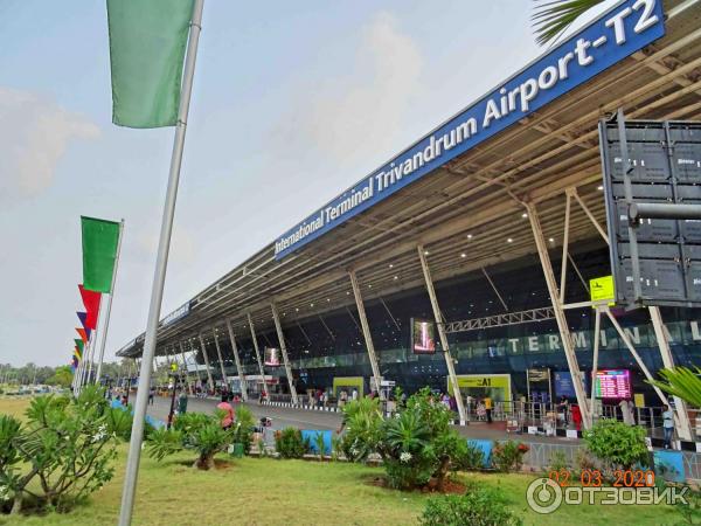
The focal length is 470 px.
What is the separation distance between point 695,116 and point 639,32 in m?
5.73

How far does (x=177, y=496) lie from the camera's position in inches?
306

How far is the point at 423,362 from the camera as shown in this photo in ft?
122

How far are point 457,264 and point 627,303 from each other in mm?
28738

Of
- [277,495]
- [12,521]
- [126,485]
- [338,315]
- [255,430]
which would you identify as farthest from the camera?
[338,315]

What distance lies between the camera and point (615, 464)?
9219 millimetres

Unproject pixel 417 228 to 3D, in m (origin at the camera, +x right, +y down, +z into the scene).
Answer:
(3.13, -1.60, 21.91)

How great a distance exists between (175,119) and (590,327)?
2562 centimetres

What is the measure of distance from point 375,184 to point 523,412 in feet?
52.1

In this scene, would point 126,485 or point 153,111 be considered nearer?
point 126,485

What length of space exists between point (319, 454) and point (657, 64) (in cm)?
1244

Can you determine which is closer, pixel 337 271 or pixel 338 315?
pixel 337 271

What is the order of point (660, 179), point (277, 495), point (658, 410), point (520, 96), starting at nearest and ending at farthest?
point (660, 179) < point (277, 495) < point (520, 96) < point (658, 410)

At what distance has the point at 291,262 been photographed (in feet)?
90.0

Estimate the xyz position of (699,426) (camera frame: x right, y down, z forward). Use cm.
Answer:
(1184, 553, 1598)

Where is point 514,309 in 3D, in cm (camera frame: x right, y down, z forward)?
(1005, 283, 2881)

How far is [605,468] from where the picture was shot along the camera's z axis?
9.48 metres

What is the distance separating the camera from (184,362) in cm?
7625

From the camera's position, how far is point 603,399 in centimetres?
2266

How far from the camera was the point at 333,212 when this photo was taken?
64.5 feet

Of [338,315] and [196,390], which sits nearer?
[338,315]

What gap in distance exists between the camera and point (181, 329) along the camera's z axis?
58.2 meters

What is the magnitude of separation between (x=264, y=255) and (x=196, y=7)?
22.5 meters
